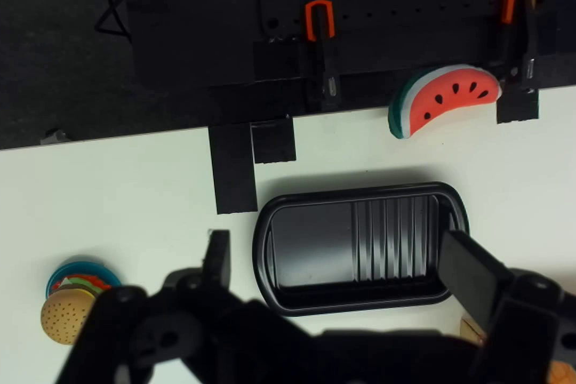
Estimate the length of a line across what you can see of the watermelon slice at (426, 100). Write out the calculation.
Real size: about 11.7 cm
Edges: (388, 117), (491, 74)
Size in the image = sqrt((491 - 388)^2 + (117 - 74)^2) = 112 px
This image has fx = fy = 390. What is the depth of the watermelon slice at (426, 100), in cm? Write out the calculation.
Depth = focal length * real size / size in the image = 390 * 11.7 / 112 = 40.7 cm
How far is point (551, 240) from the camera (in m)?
0.50
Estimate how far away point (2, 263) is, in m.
0.49
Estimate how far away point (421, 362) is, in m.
0.09
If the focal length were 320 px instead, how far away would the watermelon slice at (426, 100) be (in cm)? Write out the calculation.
Depth = focal length * real size / size in the image = 320 * 11.7 / 112 = 33.4 cm
